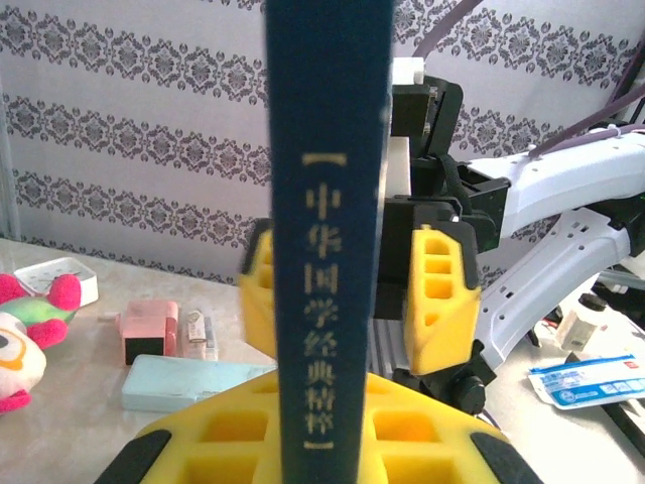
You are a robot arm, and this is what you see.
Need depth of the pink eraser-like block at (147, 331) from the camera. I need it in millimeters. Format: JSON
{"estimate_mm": 484}
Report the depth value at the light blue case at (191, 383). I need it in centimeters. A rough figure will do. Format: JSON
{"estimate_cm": 46}
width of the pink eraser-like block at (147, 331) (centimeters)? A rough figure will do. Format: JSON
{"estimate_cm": 7}
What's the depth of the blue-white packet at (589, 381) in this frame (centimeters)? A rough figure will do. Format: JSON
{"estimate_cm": 60}
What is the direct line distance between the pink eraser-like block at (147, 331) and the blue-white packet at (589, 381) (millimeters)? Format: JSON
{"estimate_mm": 643}
